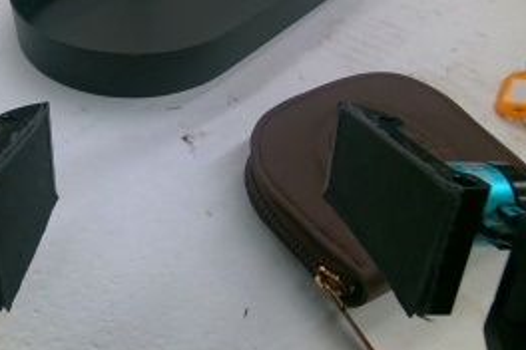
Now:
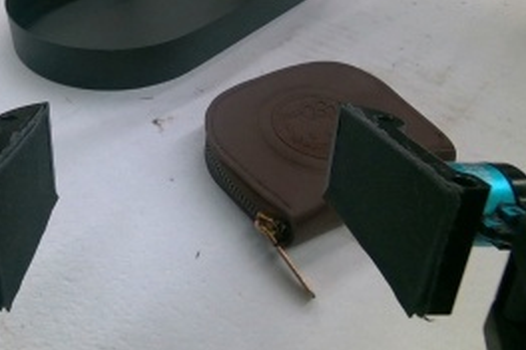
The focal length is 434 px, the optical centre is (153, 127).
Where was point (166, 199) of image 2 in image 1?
[204, 239]
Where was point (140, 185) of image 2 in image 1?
[172, 221]
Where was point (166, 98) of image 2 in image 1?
[195, 108]
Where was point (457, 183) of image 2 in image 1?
on the gripper
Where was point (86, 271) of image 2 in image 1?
[116, 334]
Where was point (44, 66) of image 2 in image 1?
[53, 66]
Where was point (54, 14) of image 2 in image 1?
[63, 2]
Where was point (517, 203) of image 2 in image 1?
on the gripper
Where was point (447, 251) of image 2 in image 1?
on the gripper
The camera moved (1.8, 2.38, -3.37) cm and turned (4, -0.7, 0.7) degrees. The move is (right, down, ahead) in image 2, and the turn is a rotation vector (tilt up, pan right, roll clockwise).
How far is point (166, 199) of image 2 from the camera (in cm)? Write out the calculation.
Same point in image 1: (204, 239)
Lens distortion: small
Without the rotation = (204, 239) rotated by (-4, 0.7, -0.7) degrees = (212, 271)
Disparity in y = 271 - 199 = 72 px
Pixels from centre = 271 - 127 = 144 px
Depth = (focal length * move down - pixels from centre * move ahead) / disparity = (434 * 2.38 - 144 * (-3.37)) / 72 = (1032.92 - (-485.28)) / 72 = 1518.2 / 72 = 21.1 cm
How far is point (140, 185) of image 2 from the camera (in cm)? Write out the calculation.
Same point in image 1: (172, 221)
Lens distortion: small
Without the rotation = (172, 221) rotated by (-4, 0.7, -0.7) degrees = (179, 253)
Disparity in y = 253 - 185 = 68 px
Pixels from centre = 253 - 127 = 126 px
Depth = (focal length * move down - pixels from centre * move ahead) / disparity = (434 * 2.38 - 126 * (-3.37)) / 68 = (1032.92 - (-424.62)) / 68 = 1457.54 / 68 = 21.4 cm
